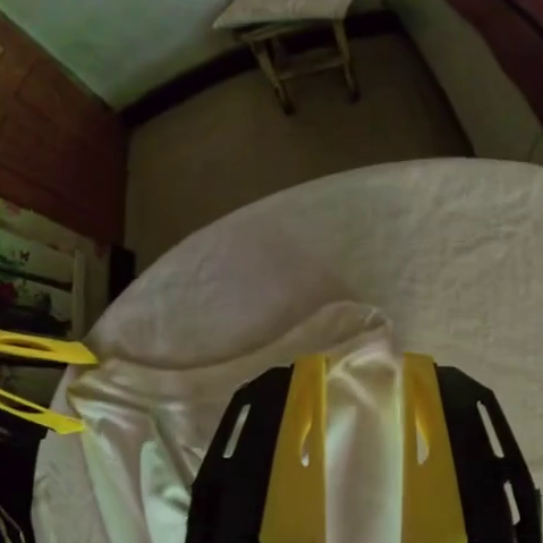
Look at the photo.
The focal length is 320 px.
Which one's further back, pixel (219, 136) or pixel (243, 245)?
pixel (219, 136)
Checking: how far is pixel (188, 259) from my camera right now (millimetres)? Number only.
245
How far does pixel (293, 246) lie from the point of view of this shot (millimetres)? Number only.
211
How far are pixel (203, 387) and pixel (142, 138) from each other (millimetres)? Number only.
1650
